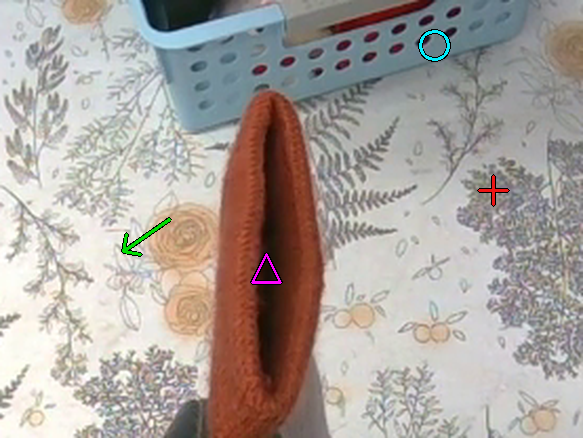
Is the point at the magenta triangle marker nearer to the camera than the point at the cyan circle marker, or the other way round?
In the depth comparison of the point at the cyan circle marker and the point at the magenta triangle marker, the closer one is the point at the magenta triangle marker.
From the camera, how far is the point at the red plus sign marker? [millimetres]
The point at the red plus sign marker appears at a camera distance of 470 mm.
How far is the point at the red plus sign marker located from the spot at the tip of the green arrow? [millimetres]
The vector from the point at the red plus sign marker to the spot at the tip of the green arrow has a length of 190 mm.
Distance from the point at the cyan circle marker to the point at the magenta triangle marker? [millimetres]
Between the point at the magenta triangle marker and the point at the cyan circle marker, the distance is 387 mm.
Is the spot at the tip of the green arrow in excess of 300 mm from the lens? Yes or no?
Yes.
